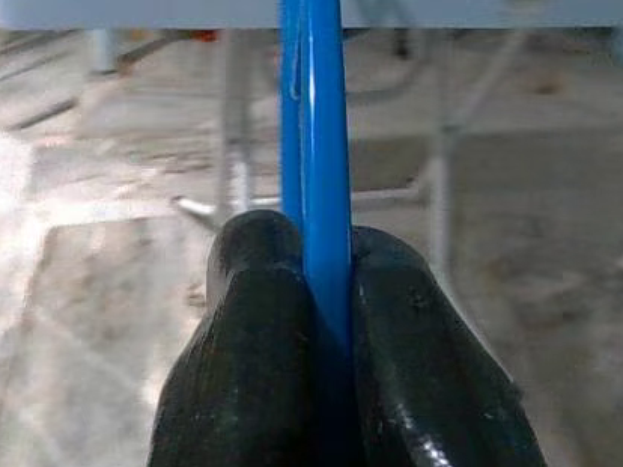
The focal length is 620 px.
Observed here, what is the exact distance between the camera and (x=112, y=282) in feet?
3.814

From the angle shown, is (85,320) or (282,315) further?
(85,320)

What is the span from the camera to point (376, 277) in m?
0.075

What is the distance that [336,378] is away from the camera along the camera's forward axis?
0.072 metres

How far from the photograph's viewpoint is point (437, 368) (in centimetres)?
6.3

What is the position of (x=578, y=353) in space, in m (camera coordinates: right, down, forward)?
(0.470, 0.211, 1.104)

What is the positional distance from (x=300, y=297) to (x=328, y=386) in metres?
0.011

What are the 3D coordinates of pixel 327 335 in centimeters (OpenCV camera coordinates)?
(0.2, 1.2, 7.3)

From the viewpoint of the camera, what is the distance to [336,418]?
7.0 cm

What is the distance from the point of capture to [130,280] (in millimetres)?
1169

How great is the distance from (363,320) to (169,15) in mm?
392

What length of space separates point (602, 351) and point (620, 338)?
2.29 inches

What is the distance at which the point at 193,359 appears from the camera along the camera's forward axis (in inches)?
2.62

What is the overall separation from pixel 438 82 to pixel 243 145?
1.071 feet

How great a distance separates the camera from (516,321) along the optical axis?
3.777ft

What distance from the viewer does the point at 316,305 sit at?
7.4cm

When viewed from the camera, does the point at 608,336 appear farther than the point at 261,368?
Yes

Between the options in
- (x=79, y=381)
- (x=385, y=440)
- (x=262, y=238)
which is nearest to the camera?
(x=385, y=440)

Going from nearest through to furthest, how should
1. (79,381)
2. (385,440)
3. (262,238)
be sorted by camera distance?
(385,440)
(262,238)
(79,381)

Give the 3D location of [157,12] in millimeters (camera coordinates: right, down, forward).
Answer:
(-108, -153, 410)

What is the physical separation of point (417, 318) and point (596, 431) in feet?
3.465

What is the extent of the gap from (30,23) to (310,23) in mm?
382
